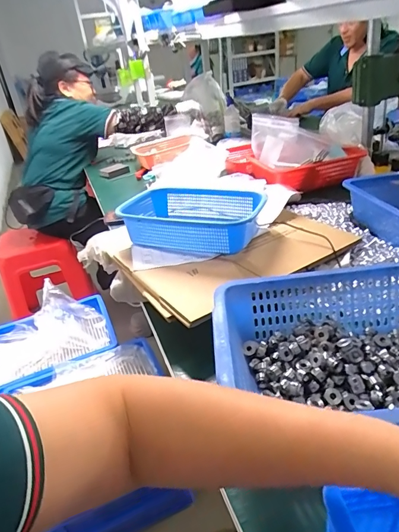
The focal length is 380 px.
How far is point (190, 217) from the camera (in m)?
0.755
